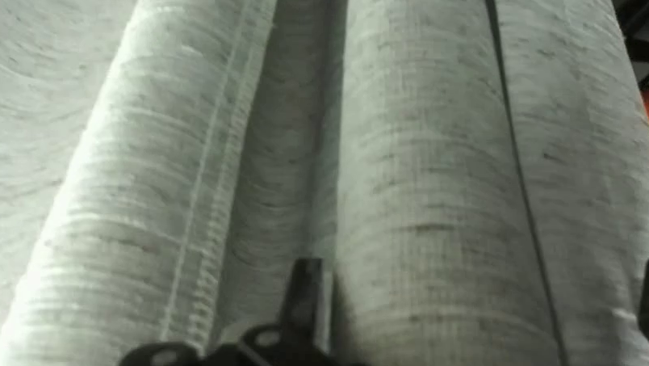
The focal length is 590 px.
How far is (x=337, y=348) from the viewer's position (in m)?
0.143

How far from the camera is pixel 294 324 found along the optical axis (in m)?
0.123

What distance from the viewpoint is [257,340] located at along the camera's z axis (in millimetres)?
113

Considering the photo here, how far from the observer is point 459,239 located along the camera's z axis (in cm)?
15.0

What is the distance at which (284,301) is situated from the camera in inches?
5.29
